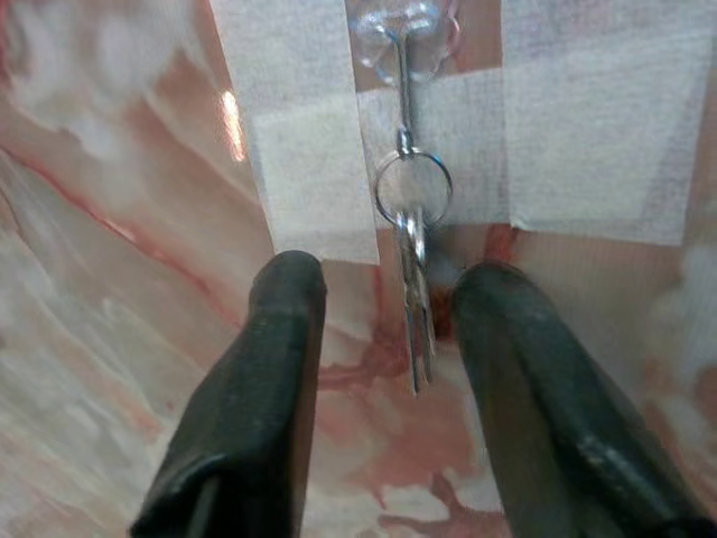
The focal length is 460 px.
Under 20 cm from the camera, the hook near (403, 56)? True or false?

True

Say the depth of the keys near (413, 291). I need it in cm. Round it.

Around 11 cm

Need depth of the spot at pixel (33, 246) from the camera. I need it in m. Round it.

Around 0.17 m

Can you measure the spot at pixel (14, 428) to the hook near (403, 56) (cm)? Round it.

Around 35 cm

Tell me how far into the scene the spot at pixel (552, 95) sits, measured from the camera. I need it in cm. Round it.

Around 8 cm

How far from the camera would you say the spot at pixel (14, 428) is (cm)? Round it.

Around 30 cm

